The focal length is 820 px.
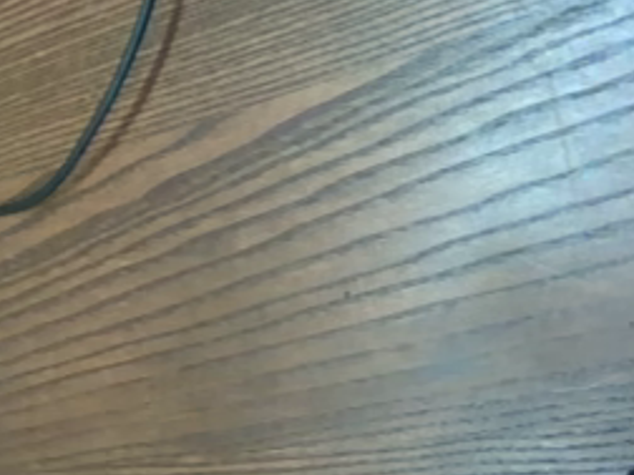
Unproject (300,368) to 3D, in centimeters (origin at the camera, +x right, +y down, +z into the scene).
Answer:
(-0.7, 4.5, 28.3)

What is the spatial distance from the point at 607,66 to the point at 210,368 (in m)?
0.165

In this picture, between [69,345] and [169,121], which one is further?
[69,345]

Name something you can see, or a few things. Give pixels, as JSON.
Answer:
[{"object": "cable", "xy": [81, 149]}]

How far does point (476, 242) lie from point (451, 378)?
43mm

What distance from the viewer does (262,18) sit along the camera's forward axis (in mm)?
275

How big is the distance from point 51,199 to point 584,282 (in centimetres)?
19.9

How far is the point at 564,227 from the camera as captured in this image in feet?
0.806

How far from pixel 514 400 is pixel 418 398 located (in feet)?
0.096

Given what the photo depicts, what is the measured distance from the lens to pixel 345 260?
272 mm

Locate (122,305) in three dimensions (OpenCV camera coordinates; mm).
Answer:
(-76, 26, 310)

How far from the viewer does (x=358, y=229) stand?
270 millimetres

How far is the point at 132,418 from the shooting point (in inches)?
12.31

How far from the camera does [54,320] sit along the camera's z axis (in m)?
0.324

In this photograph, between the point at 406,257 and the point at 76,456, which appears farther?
the point at 76,456

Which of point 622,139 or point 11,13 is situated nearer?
point 622,139

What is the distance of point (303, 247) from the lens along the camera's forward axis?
0.278 m

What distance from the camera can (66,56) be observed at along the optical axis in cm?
30.9
